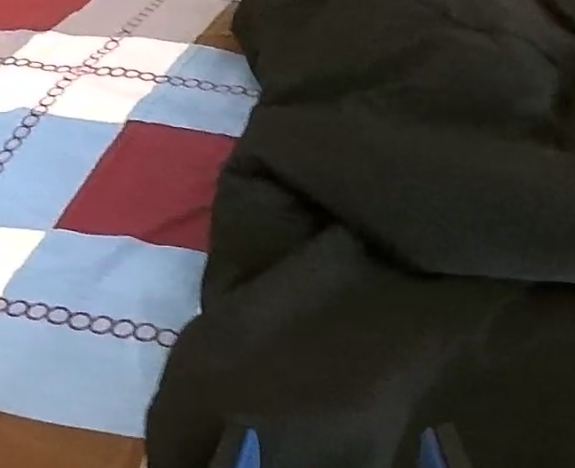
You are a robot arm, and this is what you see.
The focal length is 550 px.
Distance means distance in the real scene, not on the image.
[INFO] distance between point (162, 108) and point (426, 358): 17.5 cm
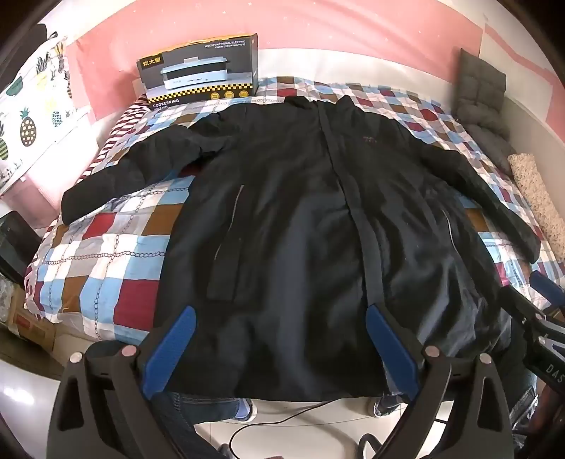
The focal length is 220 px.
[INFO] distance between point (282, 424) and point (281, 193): 60.9 cm
